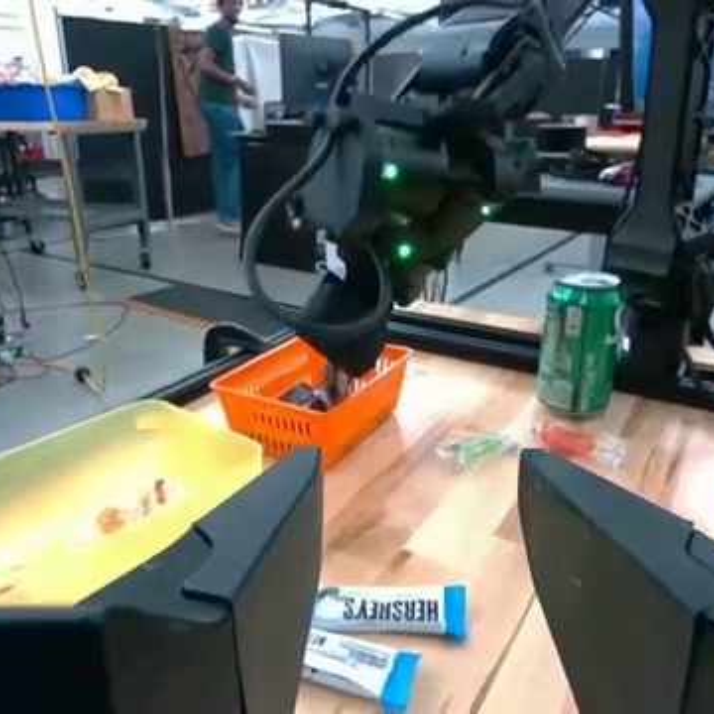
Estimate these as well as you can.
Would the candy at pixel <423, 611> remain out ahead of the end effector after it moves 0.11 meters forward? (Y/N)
Y
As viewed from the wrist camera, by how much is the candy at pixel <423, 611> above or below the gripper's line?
0.184 meters down.
